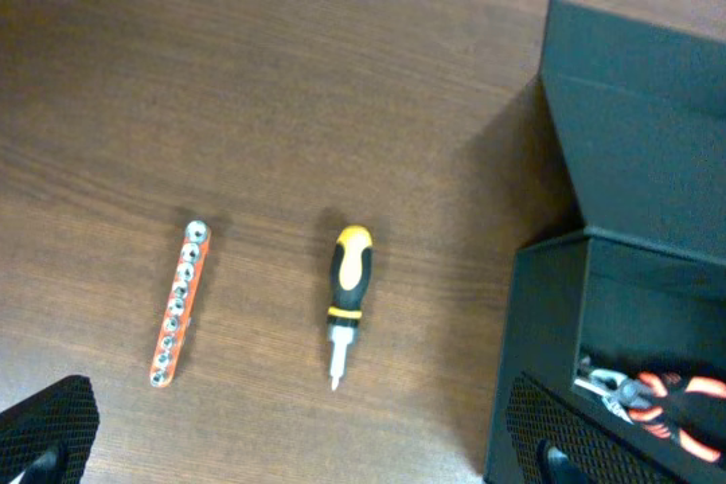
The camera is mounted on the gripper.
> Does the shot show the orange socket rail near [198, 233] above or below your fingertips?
above
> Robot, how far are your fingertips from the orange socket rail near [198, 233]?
~243 millimeters
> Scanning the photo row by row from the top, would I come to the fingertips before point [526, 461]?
yes
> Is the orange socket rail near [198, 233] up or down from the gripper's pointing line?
down
